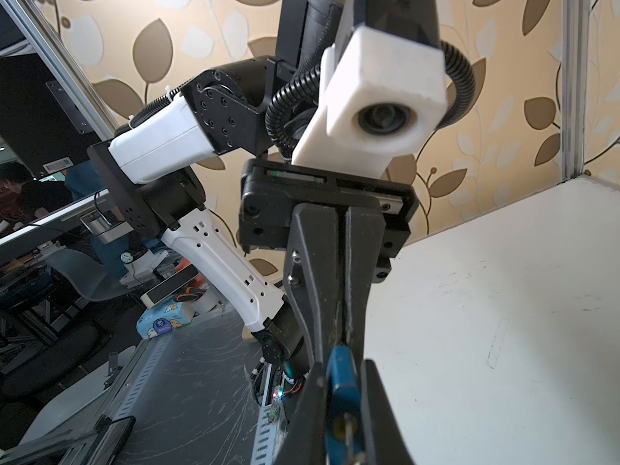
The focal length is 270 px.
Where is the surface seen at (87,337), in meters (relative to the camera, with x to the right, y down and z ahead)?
(-0.995, 0.443, 1.381)

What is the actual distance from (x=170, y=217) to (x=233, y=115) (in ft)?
0.735

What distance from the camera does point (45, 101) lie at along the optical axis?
2.278 feet

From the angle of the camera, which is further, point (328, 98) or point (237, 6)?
point (237, 6)

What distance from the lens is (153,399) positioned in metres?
0.656

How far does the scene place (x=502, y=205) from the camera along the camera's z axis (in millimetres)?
703

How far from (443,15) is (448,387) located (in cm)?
66.7

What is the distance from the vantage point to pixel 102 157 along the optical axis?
346mm

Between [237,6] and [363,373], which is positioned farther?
[237,6]

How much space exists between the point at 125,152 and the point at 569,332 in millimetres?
636

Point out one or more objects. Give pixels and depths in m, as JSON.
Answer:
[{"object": "barcode label", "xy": [58, 165], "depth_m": 0.726}]

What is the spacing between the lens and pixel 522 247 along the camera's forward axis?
1.670ft

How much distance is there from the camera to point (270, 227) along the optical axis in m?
0.155

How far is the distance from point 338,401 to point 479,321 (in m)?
0.460

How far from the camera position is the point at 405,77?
0.073 m

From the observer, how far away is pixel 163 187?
15.34 inches

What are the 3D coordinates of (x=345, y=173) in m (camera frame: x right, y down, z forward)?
(0.021, -0.031, 0.150)

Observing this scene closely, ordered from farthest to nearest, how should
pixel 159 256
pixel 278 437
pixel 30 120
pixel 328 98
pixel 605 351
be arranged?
pixel 159 256 > pixel 30 120 > pixel 278 437 > pixel 605 351 > pixel 328 98
